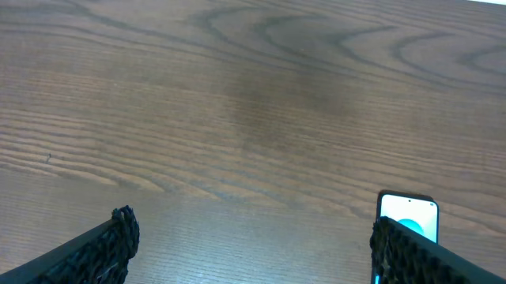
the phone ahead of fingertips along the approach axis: 18.3 cm.
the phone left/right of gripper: Right.
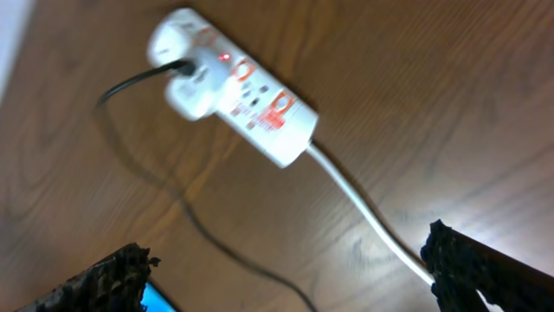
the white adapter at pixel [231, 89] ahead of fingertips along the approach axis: 22.5 cm.
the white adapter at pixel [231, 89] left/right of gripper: Left.
